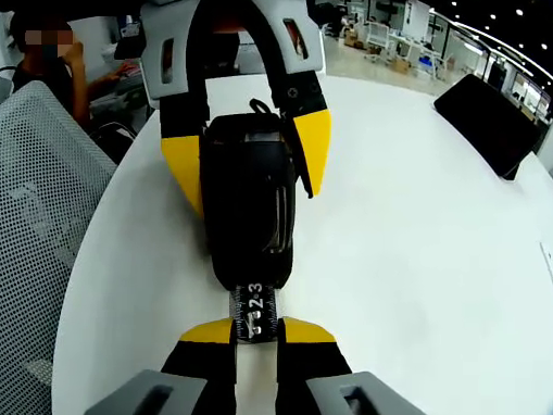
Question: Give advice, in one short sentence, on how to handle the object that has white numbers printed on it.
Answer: Keep a firm hold on the tape's end and let it retract slowly so it doesn't snap back.

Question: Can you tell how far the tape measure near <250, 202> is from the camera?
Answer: 104 mm

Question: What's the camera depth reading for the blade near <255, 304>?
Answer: 118 mm

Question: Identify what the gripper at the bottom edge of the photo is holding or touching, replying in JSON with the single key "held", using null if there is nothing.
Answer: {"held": "end of a black tape measure's tape"}

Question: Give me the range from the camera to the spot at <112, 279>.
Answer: 135 mm

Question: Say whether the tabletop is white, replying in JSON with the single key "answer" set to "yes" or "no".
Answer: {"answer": "yes"}

